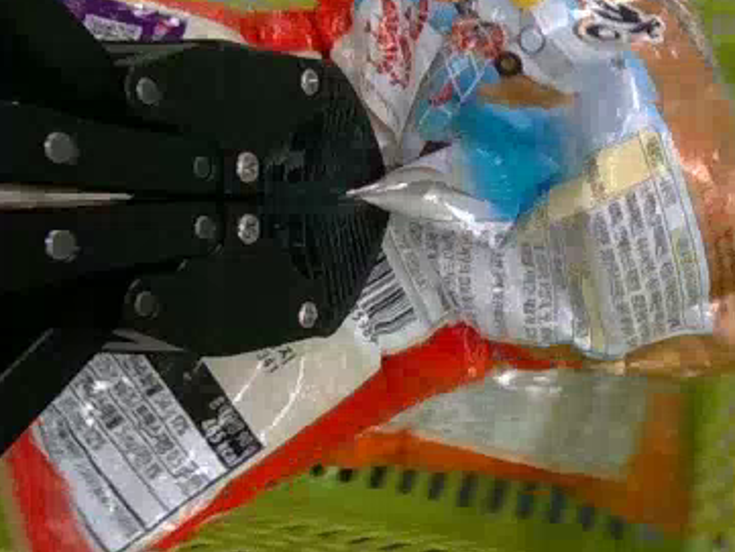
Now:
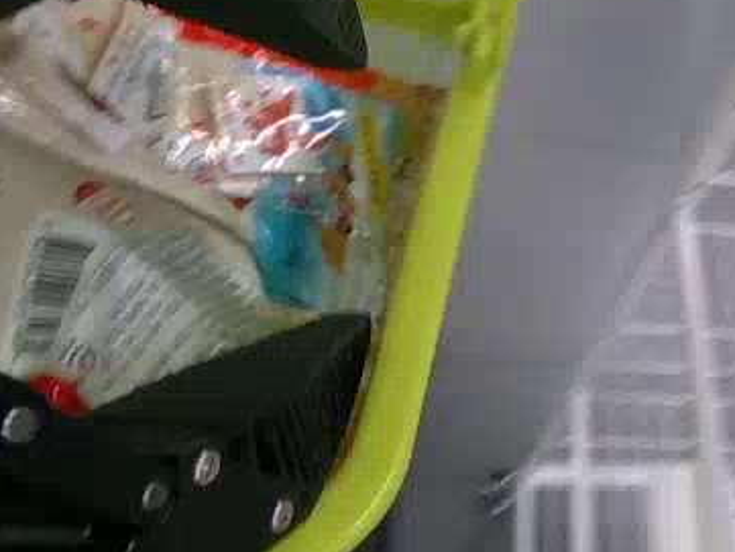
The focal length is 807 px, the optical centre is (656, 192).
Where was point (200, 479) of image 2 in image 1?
out of view
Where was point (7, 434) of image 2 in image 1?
on the gripper
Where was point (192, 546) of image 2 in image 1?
out of view
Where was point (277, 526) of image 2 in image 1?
on the gripper
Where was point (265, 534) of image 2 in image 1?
on the gripper
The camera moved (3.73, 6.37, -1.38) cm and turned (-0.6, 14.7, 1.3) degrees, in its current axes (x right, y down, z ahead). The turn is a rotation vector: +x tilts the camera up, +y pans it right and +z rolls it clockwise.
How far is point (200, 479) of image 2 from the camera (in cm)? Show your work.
Match in image 1: out of view, so can't triangulate
Estimated depth: about 12.2 cm
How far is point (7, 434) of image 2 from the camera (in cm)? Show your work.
Match in image 1: it moves with the camera, so can't triangulate
Estimated depth: about 9.2 cm
